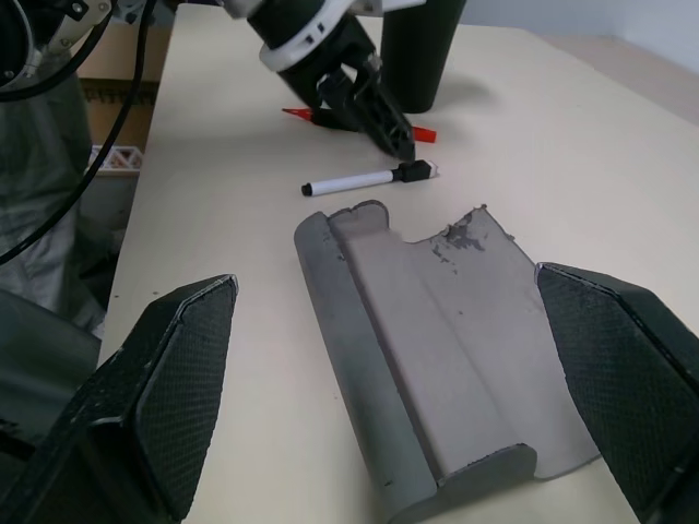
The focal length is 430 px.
camera-to-point x=181, y=180 distance: 310 mm
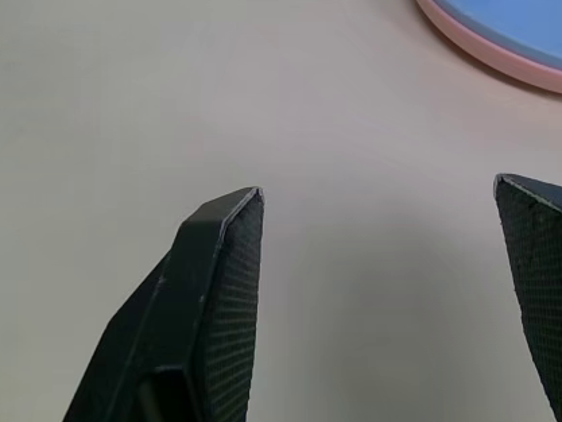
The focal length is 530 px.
camera-to-point x=186, y=223 distance: 78 mm
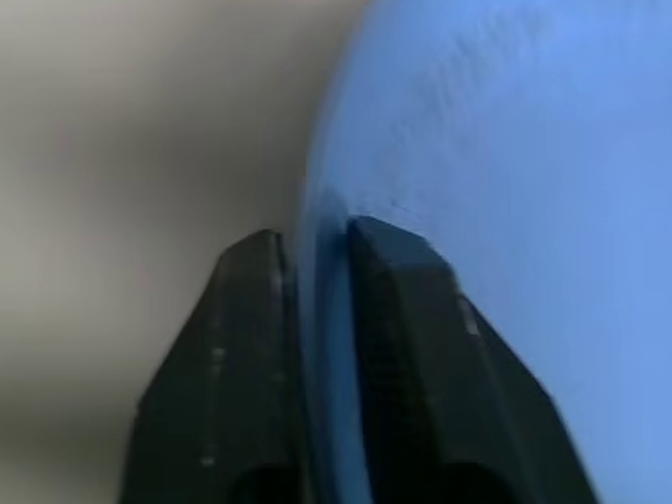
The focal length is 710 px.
camera-to-point x=476, y=361 distance: 70 mm
